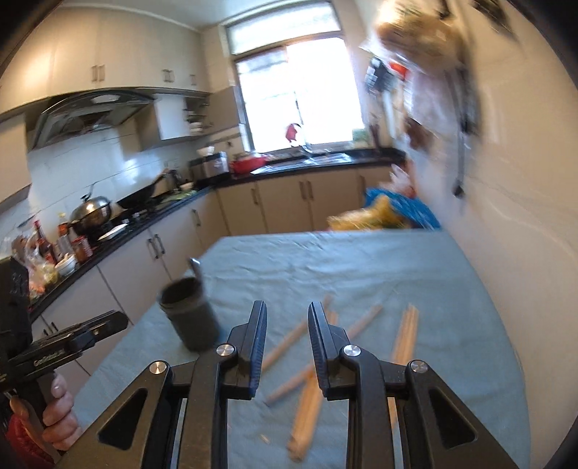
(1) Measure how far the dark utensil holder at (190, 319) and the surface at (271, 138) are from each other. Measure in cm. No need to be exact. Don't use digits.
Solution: two hundred thirteen centimetres
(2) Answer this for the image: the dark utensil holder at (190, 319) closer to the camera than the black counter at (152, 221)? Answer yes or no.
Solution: yes
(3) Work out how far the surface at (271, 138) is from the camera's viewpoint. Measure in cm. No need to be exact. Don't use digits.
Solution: two hundred eleven centimetres
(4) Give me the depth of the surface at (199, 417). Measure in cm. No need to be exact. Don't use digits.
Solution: four centimetres
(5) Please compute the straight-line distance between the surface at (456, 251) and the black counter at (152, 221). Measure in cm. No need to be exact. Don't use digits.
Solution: one hundred thirty-seven centimetres
